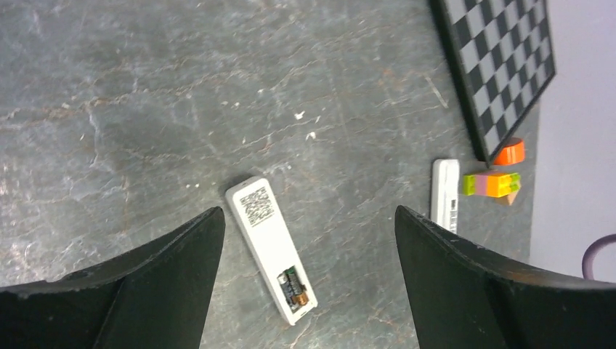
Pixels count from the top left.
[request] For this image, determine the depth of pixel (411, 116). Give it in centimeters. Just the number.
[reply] 40.8
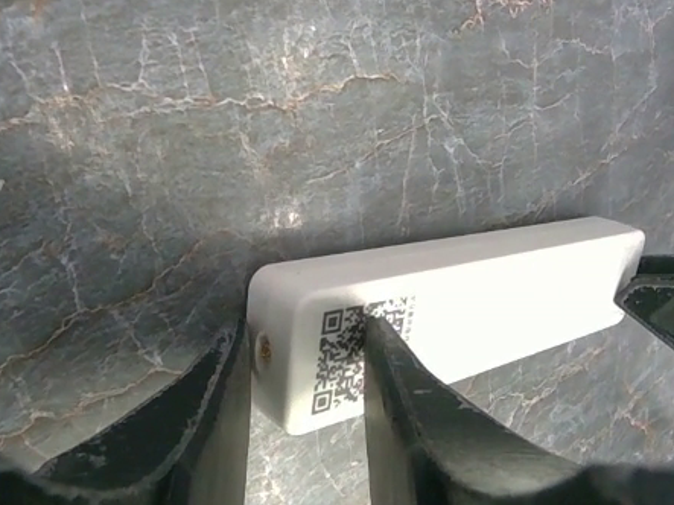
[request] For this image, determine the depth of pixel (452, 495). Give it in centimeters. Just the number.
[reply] 5.5
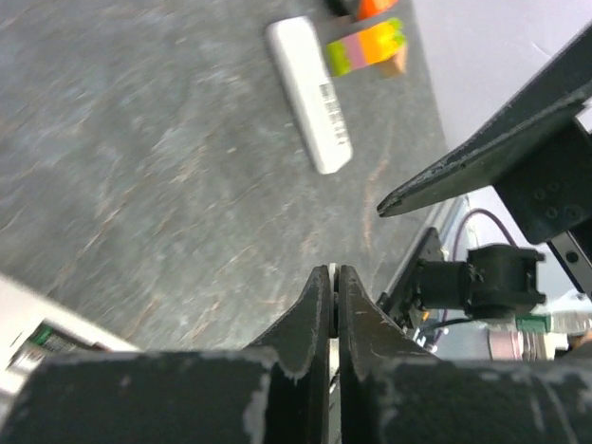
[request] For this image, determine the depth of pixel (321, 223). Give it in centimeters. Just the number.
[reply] 37.5
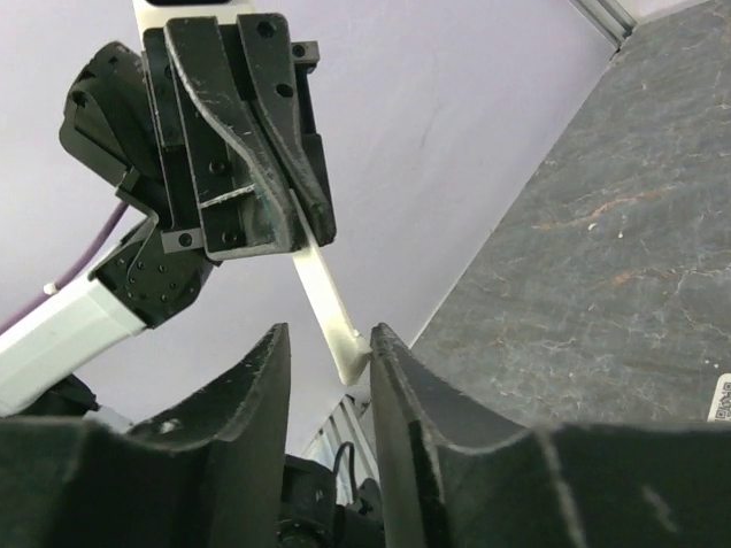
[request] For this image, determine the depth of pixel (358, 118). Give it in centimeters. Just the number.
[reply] 73.1
